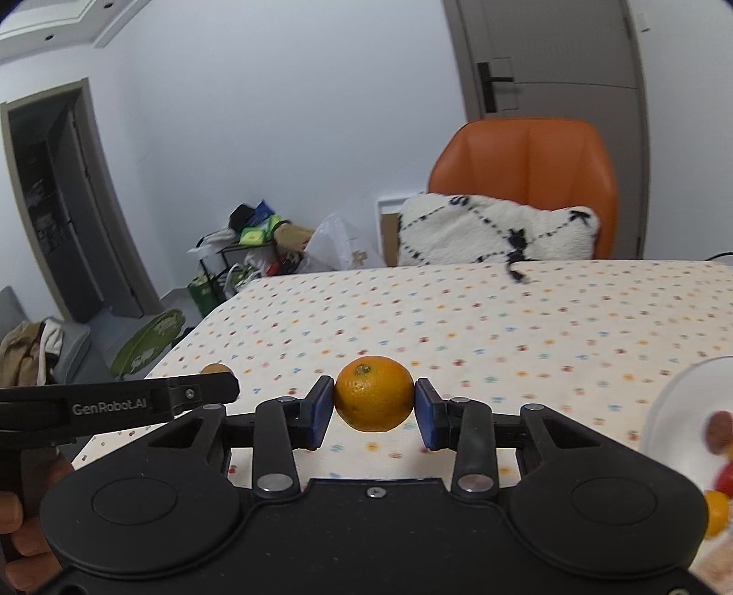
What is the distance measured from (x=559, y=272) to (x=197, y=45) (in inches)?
81.95

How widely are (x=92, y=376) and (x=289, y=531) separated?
1581 mm

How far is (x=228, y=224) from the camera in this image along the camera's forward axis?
1.766m

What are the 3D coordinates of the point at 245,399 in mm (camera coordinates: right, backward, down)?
(-112, -269, 83)

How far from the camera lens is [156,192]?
1908mm

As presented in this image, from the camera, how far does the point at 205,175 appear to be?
1747 mm

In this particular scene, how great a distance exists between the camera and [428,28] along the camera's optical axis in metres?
1.081

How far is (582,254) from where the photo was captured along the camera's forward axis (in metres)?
0.563

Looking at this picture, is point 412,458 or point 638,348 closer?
point 412,458

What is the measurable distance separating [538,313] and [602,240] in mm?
418

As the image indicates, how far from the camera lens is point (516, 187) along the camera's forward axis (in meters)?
0.722

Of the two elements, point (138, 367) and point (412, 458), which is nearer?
point (412, 458)

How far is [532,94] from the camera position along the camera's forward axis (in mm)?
1111

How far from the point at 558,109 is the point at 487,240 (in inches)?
37.97

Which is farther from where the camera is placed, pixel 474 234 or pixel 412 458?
pixel 474 234

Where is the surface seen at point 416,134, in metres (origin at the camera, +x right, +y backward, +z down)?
(0.172, -1.364, -0.732)

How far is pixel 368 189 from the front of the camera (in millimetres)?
1558
